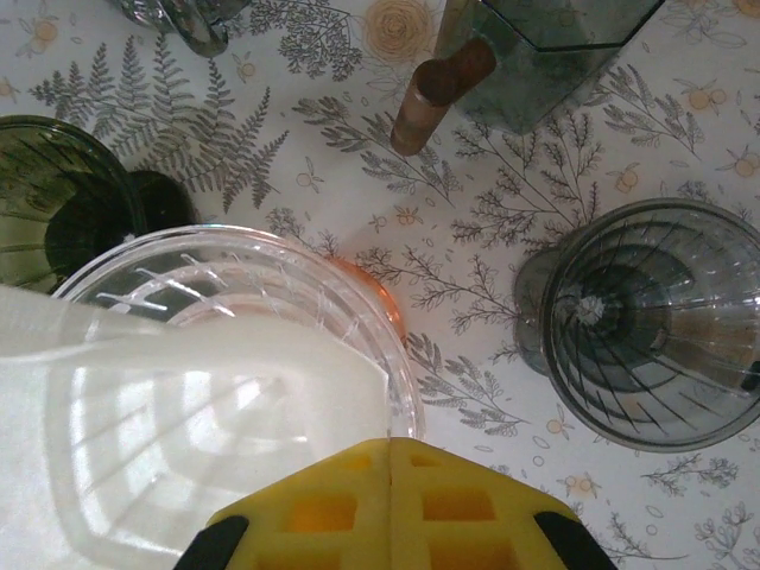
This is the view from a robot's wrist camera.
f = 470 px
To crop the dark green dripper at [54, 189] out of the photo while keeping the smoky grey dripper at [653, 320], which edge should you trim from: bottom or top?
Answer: Top.
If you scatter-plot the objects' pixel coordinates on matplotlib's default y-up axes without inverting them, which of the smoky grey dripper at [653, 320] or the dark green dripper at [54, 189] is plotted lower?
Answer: The dark green dripper.
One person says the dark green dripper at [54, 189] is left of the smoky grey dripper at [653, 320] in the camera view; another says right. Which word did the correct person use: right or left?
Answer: Left.
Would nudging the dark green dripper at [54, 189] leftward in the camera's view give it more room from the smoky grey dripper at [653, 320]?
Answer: Yes.
